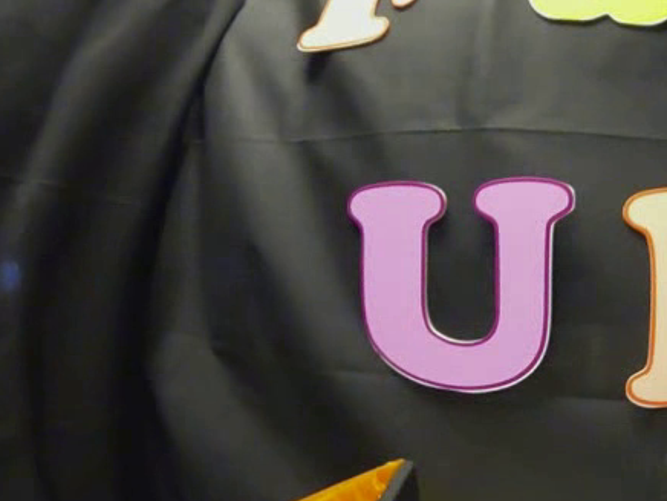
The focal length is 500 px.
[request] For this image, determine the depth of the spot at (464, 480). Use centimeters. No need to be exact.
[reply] around 59 cm
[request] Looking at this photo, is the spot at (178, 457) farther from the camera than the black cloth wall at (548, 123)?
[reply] yes
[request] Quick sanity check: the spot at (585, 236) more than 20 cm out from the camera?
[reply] yes
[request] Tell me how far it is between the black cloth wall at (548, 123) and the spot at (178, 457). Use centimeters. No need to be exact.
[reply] around 87 cm
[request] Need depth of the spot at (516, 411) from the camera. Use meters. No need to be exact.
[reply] around 0.54 m
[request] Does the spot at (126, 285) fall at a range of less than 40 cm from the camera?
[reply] no
